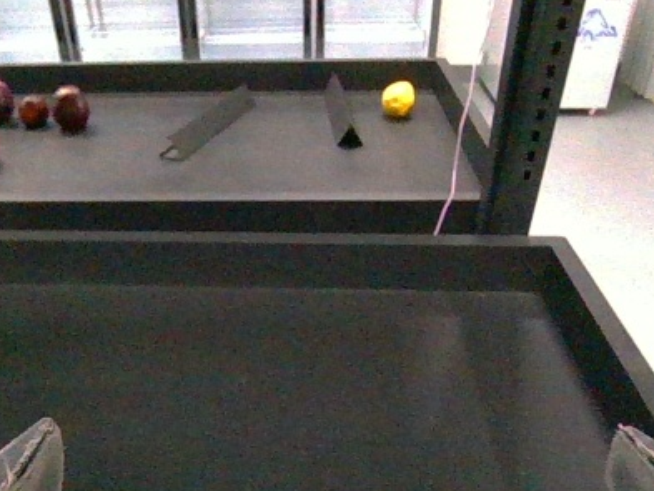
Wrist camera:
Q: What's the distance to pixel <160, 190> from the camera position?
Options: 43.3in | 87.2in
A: 43.3in
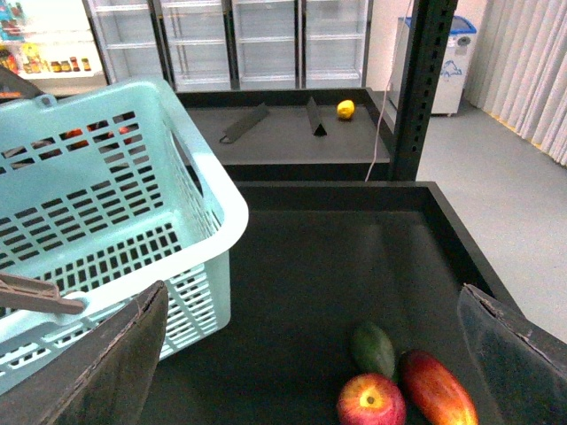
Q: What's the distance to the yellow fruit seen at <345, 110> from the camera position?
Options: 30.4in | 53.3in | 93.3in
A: 53.3in
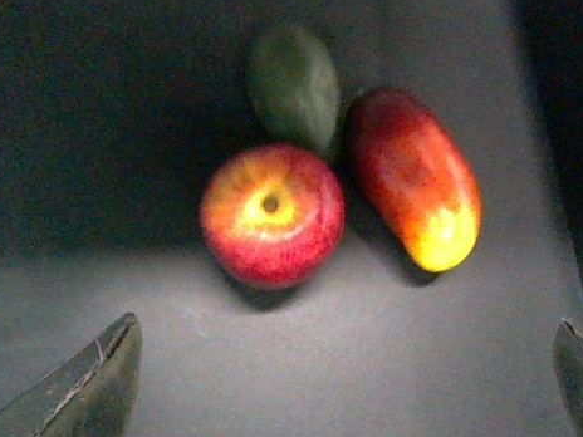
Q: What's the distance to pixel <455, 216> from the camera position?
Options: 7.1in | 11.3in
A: 11.3in
